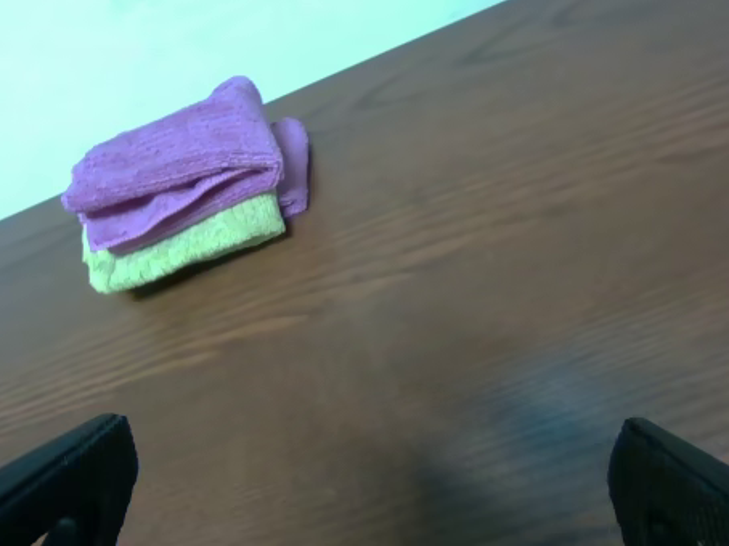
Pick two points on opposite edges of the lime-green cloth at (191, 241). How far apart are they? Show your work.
Real span ≈ 14.3 cm
Opposite edges: (88, 266), (282, 221)
Span in the image = √((282 − 88)² + (266 − 221)²) = 199 px
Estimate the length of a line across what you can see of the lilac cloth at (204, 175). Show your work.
Real span ≈ 20.1 cm
Opposite edges: (87, 234), (301, 127)
Span in the image = √((301 − 87)² + (234 − 127)²) = 239 px
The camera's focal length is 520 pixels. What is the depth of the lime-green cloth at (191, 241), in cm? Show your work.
Distance from the camera = focal length × real span / span in the image = 520 × 14.3 / 199 = 37.4 cm
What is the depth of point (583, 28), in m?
0.47
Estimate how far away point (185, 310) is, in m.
0.37
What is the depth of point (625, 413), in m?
0.22
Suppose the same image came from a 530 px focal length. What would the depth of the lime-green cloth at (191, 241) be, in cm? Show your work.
Distance from the camera = focal length × real span / span in the image = 530 × 14.3 / 199 = 38.1 cm
